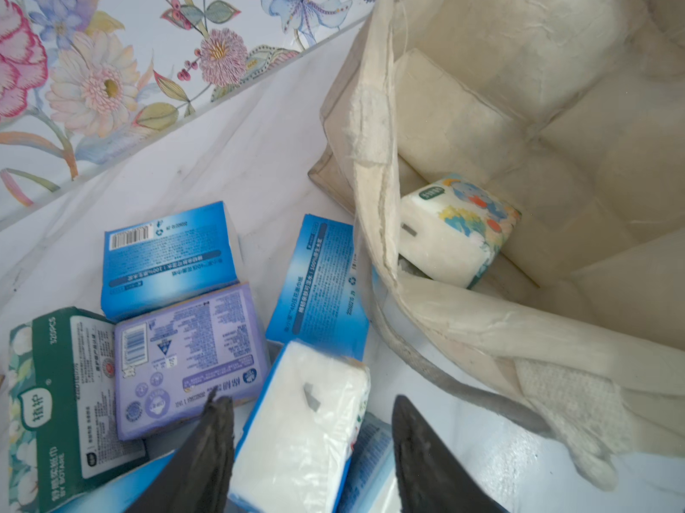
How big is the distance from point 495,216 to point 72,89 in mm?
539

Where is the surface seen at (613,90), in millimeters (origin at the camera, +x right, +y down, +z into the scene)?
(219, -127, 257)

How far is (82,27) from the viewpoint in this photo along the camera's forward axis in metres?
0.32

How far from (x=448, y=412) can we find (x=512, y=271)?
17.5cm

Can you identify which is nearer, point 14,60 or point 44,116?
point 14,60

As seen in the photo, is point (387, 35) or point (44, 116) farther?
point (44, 116)

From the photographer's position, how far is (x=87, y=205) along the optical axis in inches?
14.63

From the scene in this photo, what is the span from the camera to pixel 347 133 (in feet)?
0.51

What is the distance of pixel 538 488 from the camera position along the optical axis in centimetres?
29.1

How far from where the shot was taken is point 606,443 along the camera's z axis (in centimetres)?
14.5

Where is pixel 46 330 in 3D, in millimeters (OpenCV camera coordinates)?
(-251, 59, 220)

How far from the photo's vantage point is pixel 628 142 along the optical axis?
0.831 feet

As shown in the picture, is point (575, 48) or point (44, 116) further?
point (44, 116)

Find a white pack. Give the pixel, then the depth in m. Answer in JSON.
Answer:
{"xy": [302, 434], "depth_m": 0.172}

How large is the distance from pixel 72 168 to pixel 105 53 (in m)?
0.17

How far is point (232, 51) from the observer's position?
18.40 inches

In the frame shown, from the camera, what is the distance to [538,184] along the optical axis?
1.086 ft

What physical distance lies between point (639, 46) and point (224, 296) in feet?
1.30
